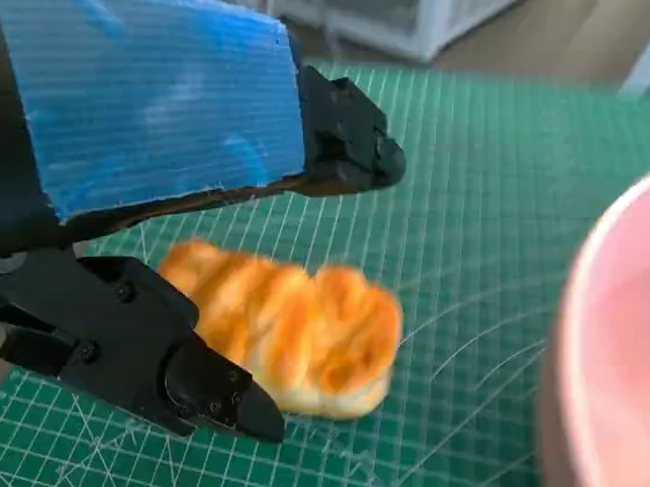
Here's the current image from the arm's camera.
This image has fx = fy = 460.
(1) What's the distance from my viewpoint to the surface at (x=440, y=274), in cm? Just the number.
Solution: 23.3
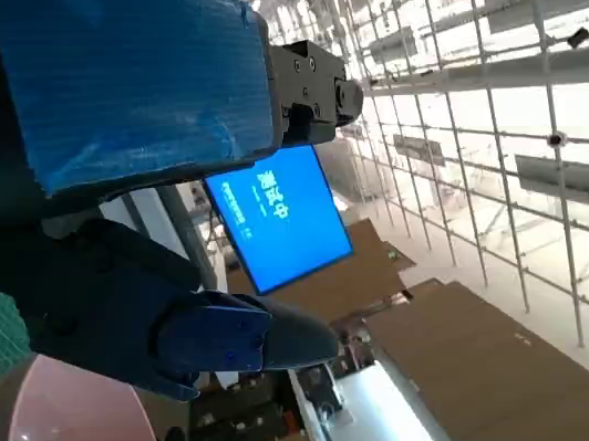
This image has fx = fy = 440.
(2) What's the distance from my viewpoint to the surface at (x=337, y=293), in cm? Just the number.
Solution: 392.3
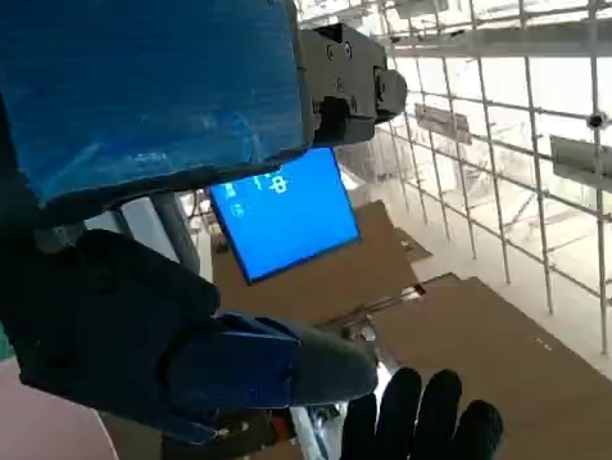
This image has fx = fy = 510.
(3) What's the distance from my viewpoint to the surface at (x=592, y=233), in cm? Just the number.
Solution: 341.8
